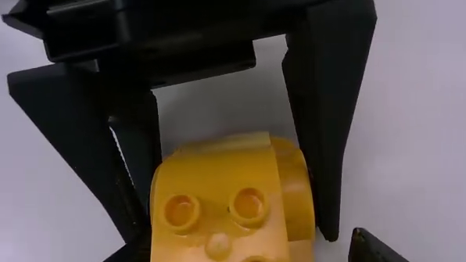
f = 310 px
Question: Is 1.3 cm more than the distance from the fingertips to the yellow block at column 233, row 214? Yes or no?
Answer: No.

